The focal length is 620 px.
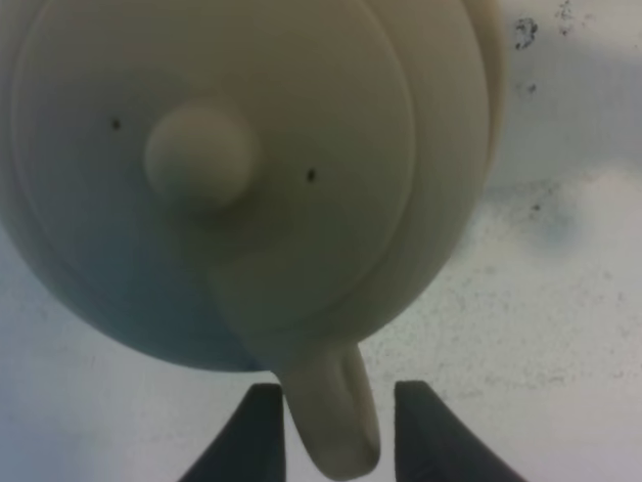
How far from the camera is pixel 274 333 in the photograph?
0.102 metres

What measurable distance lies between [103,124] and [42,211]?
18mm

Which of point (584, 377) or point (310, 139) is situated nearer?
point (310, 139)

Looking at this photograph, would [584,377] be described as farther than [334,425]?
Yes

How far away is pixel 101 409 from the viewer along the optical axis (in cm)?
19.0

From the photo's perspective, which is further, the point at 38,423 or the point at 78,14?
the point at 38,423

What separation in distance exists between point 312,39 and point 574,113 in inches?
3.78

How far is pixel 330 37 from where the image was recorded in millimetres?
87

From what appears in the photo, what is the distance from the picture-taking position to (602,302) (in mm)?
172

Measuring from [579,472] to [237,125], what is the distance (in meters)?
0.159

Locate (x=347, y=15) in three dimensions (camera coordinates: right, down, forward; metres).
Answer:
(0.004, -0.031, 0.086)

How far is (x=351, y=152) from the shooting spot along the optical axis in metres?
0.091

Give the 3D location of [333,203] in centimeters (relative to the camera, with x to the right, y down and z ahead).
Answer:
(0.2, -0.6, 9.3)

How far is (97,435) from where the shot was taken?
19.3 cm

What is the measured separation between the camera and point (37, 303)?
0.589ft

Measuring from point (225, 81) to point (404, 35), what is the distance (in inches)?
1.03

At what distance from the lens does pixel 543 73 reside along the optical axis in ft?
0.508

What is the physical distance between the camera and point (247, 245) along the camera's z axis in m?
0.096

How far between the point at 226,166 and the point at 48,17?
0.033m

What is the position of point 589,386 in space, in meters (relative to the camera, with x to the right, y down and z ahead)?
(0.077, 0.041, 0.180)

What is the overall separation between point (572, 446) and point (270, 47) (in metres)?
0.156
